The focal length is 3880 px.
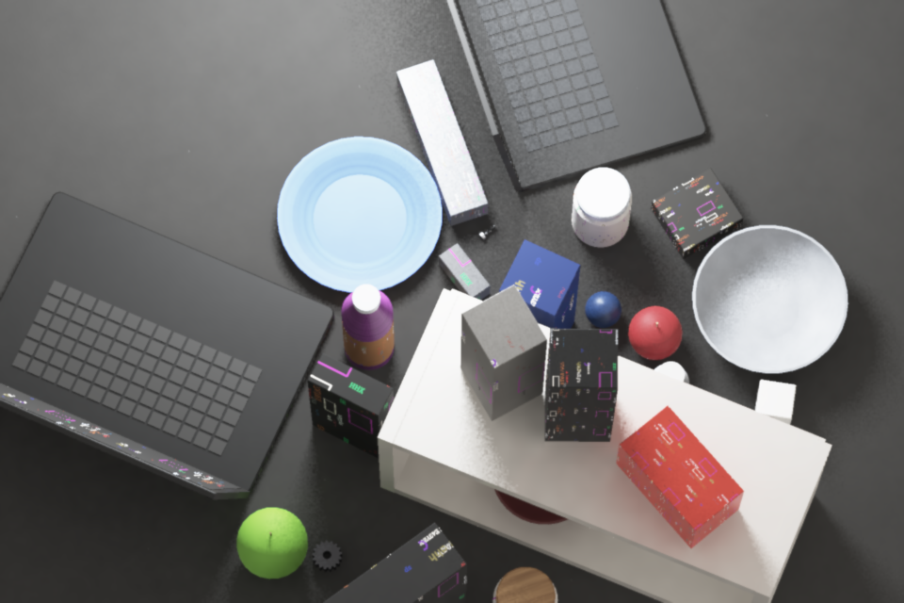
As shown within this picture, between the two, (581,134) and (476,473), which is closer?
(476,473)

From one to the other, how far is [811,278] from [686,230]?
0.503 ft

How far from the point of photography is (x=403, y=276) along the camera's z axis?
14.613 ft

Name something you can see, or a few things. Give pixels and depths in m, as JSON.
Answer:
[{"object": "box", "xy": [348, 403], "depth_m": 4.252}]

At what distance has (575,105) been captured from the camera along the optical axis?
14.851 ft

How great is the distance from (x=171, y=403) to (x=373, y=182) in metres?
0.35

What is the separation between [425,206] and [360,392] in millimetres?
327

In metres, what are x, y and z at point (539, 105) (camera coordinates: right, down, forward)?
(0.102, -0.229, 4.526)

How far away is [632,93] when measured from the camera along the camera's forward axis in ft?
14.87

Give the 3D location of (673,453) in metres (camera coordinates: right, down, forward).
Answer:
(0.235, 0.161, 4.116)

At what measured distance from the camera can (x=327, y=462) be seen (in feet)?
14.46

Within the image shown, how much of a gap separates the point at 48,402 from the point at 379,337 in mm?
394

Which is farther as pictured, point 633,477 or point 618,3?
point 618,3

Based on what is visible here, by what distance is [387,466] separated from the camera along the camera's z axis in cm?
430.1

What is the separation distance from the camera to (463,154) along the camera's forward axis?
14.703 ft

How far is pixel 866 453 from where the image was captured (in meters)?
4.41

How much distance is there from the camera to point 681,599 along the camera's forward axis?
14.241ft
